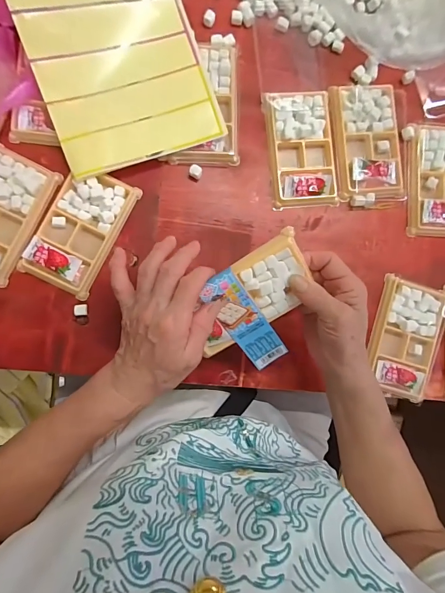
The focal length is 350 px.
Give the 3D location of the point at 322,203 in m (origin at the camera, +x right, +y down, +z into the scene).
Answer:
(0.120, -0.112, 0.422)

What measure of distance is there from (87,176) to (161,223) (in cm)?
9.2

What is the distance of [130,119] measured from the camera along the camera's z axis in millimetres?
391

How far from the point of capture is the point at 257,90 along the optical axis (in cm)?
39.8

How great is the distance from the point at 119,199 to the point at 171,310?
16.9 centimetres

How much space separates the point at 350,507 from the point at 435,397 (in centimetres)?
25.0

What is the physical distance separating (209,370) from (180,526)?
0.632 feet

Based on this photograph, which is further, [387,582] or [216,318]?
[216,318]

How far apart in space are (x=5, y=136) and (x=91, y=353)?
0.258 meters

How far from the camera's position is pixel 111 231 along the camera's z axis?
1.281 feet

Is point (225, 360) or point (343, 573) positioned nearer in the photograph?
point (343, 573)

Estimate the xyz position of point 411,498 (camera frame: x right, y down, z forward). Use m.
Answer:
(0.183, 0.196, 0.340)

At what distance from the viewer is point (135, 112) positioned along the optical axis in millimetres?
391

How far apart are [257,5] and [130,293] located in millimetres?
378

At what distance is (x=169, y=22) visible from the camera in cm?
39.3

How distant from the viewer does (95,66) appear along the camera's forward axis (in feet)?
1.255

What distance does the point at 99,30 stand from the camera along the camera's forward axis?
1.246 ft

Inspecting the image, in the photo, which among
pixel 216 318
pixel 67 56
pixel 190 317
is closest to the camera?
pixel 190 317

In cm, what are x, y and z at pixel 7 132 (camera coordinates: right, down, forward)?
(-23.8, -18.2, 38.9)

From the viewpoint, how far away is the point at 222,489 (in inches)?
9.95

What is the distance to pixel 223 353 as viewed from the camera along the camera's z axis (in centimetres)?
40.3

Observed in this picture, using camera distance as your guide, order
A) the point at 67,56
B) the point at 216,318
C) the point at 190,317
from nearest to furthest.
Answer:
the point at 190,317, the point at 216,318, the point at 67,56
